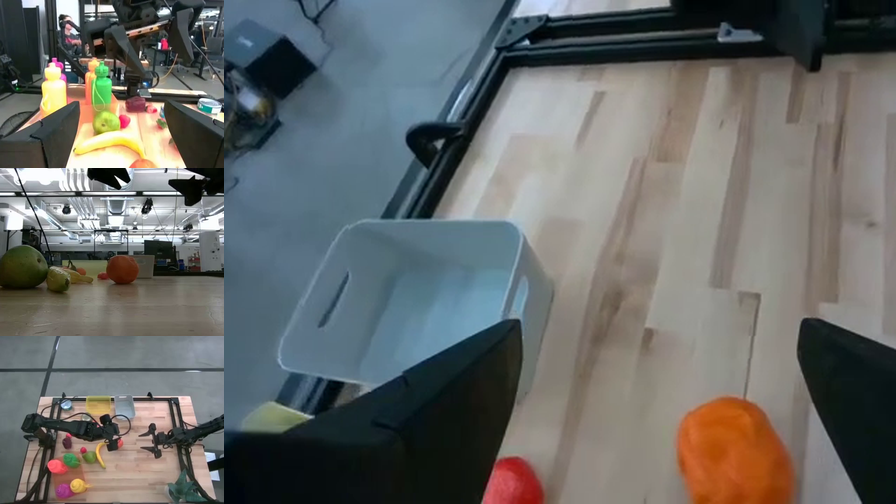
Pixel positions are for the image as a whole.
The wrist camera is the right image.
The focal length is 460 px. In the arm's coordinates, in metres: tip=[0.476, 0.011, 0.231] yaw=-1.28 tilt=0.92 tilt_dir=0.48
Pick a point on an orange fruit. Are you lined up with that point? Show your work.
Orange fruit: pixel (732, 448)
Spot straight below the gripper: (719, 448)
Error right in the picture ~ 0.008 m
Error up in the picture ~ 0.000 m
Picture right, in the arm's axes = (cos(yaw), sin(yaw)) = (cos(-1.28), sin(-1.28)) = (0.287, -0.958)
Picture up, in the arm's axes = (-sin(yaw), cos(yaw)) = (0.958, 0.287)
Move = error right * picture right + error up * picture up = 0.008 * (0.287, -0.958) + 0.000 * (0.958, 0.287) = (0.002, -0.008) m
New position = tip + move = (0.476, 0.011) + (0.002, -0.008) = (0.478, 0.003) m
Distance to move = sqrt(0.002**2 + (-0.008)**2) = 0.008 m
Lined up (within 0.02 m)? 0.008 < 0.02, so yes
